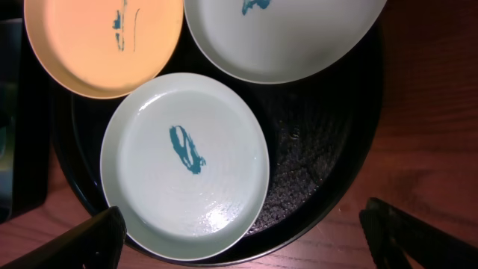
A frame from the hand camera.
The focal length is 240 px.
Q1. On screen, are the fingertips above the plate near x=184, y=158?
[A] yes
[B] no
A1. [B] no

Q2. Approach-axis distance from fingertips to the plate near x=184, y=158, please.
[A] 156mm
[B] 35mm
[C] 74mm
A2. [A] 156mm

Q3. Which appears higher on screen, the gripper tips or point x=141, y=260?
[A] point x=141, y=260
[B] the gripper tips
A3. [B] the gripper tips

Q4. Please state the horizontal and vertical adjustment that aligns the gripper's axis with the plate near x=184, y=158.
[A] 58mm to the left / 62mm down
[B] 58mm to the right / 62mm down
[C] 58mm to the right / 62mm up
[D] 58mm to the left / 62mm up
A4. [A] 58mm to the left / 62mm down

